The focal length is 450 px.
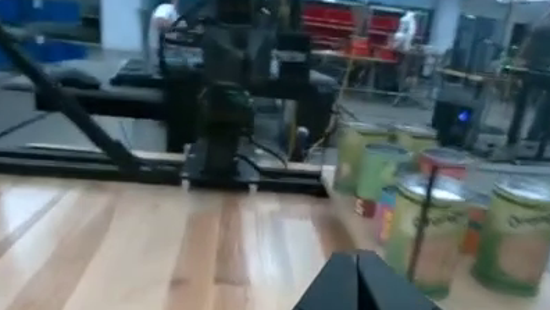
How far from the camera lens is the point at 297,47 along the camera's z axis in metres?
0.600

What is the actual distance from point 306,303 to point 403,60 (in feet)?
14.668

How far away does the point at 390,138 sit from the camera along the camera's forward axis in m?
0.628

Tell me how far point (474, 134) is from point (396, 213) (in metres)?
4.477

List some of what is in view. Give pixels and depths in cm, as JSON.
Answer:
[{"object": "cans", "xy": [431, 228], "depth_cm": 37.1}]

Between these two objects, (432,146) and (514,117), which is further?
(514,117)

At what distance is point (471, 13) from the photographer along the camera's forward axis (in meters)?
4.212

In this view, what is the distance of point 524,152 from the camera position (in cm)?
448.3

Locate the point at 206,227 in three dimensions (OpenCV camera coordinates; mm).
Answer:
(-91, 97, 606)

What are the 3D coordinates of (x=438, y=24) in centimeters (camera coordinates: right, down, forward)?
(152.4, -120.9, 422.7)

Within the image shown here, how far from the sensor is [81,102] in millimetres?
1142

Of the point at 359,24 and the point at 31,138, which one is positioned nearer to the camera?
the point at 31,138

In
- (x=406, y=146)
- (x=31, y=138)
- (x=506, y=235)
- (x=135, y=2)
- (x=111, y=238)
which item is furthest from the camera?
(x=135, y=2)

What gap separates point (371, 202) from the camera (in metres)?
0.557

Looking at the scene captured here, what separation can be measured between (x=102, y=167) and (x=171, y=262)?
0.295 m

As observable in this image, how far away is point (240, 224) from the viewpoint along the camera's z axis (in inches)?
24.63

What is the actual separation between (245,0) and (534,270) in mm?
443

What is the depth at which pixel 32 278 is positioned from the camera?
0.455 meters
